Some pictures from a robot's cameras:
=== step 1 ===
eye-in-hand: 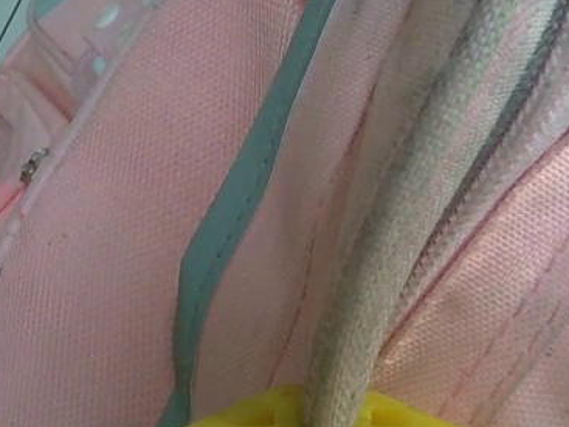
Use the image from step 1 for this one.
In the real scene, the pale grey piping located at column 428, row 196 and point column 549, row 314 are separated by 31 millimeters, point to point.
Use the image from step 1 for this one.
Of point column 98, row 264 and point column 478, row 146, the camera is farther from point column 98, row 264.
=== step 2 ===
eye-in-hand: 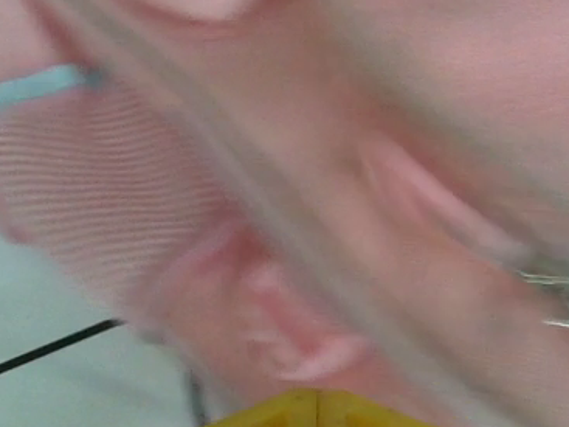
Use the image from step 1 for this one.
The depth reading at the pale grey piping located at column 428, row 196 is 72 millimeters.
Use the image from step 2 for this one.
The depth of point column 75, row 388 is 222 millimeters.
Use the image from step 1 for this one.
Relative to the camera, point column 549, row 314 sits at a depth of 88 millimeters.
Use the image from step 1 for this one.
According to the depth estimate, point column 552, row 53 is 79 millimeters from the camera.
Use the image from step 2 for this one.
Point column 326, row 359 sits 182 millimeters from the camera.
